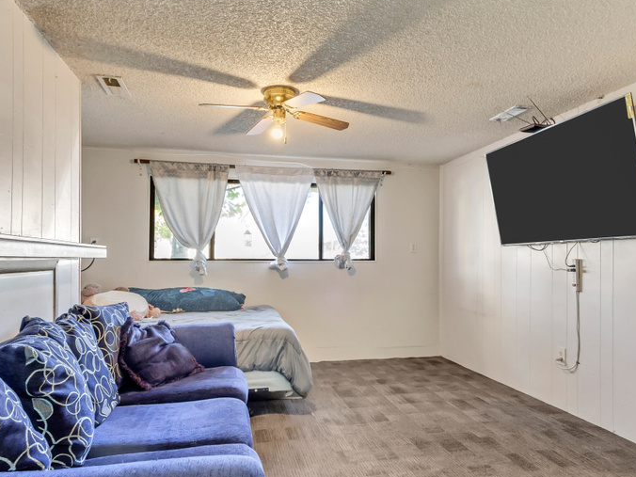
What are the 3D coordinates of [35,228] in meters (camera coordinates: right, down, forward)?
(-1.35, -0.05, 2.31)

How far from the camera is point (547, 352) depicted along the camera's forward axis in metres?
3.65

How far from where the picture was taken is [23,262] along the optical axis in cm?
218

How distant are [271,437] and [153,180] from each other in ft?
9.85

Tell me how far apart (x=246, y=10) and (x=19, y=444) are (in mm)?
1877

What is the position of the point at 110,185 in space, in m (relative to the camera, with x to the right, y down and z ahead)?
(-2.10, -0.53, 4.91)

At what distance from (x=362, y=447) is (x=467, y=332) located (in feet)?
8.45

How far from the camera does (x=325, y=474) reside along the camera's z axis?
2404 mm

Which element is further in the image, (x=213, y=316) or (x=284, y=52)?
(x=213, y=316)

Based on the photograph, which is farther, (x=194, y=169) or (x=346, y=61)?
(x=194, y=169)

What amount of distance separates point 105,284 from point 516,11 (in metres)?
4.33

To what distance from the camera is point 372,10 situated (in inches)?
85.1

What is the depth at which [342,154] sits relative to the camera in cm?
508

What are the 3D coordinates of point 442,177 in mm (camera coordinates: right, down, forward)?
(1465, -709, 5558)

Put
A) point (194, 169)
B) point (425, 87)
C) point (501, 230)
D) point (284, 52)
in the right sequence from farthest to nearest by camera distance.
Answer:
point (194, 169), point (501, 230), point (425, 87), point (284, 52)

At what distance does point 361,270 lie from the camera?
17.6ft

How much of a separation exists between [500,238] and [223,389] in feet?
9.56

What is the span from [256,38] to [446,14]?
0.92 m

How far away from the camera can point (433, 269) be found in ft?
18.3

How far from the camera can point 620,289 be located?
299 cm

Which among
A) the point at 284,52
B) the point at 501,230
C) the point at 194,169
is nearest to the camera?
the point at 284,52

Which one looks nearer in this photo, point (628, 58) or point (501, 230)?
point (628, 58)

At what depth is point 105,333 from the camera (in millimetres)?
2246
